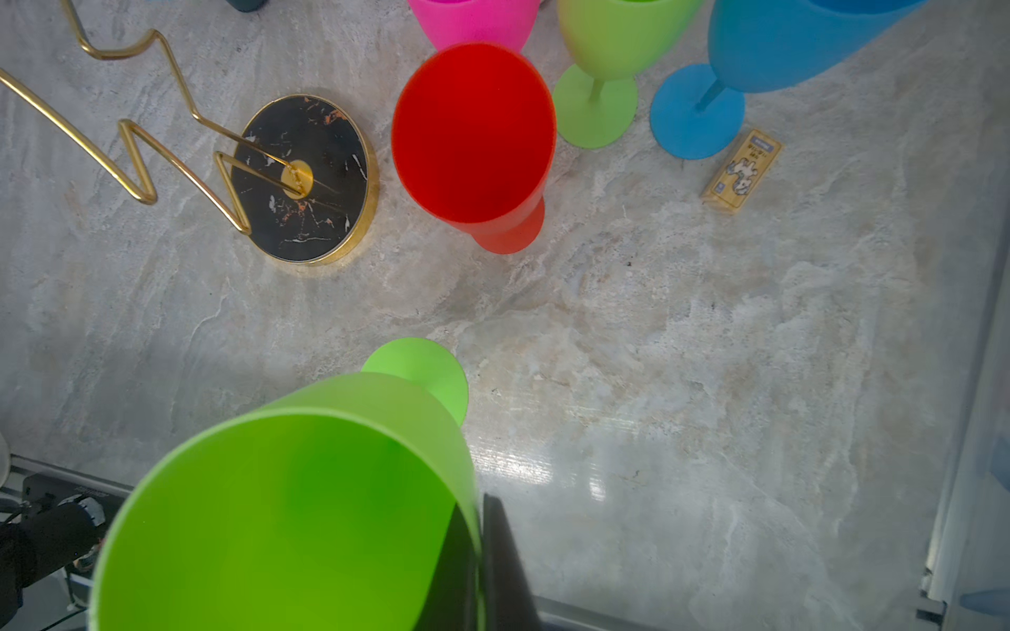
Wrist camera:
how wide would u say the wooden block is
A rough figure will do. 3 cm
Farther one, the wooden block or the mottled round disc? the mottled round disc
